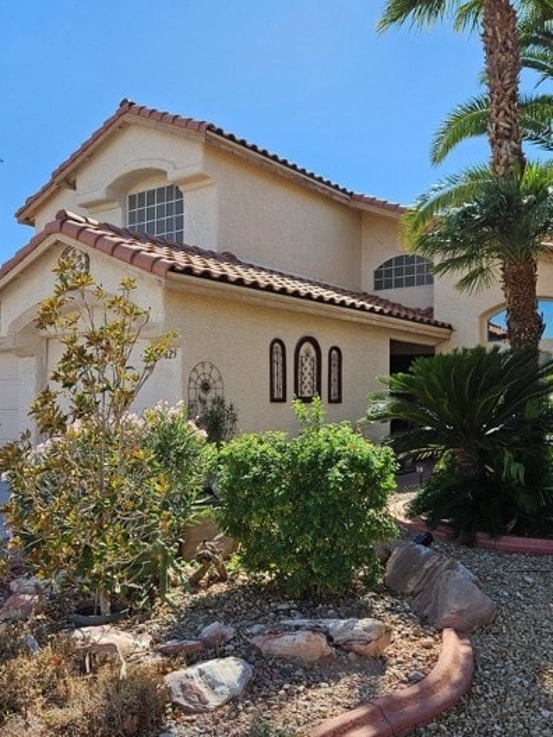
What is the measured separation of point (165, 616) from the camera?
511cm

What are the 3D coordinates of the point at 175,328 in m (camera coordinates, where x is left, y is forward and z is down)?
(1.70, 10.67, -0.66)

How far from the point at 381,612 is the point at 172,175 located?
12217mm

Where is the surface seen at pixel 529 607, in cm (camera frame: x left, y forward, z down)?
(-220, 557, 209)

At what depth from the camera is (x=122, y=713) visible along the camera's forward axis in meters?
3.39

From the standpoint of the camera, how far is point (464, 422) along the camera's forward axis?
8163 mm

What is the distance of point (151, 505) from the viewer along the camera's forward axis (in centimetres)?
529

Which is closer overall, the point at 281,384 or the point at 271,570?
the point at 271,570

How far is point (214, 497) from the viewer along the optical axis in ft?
24.7

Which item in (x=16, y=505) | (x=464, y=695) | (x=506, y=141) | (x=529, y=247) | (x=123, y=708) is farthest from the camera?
(x=506, y=141)

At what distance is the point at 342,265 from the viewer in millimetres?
18966

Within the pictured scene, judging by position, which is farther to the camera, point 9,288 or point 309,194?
point 309,194

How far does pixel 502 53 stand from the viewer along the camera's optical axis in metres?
12.6

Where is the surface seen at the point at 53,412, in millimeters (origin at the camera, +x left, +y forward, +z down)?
(1746, 4968, 345)

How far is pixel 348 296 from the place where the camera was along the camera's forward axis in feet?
50.9

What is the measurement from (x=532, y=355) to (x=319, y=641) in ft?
18.5

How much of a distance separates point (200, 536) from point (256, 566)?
3.92 feet

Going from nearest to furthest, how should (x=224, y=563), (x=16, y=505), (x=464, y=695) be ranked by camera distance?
(x=464, y=695) → (x=16, y=505) → (x=224, y=563)

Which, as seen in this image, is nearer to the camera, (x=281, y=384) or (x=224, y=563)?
(x=224, y=563)

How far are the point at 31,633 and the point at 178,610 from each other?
3.73 ft

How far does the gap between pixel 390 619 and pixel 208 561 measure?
6.03 feet

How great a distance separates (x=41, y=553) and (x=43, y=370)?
8626 mm

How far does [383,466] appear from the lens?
548 centimetres
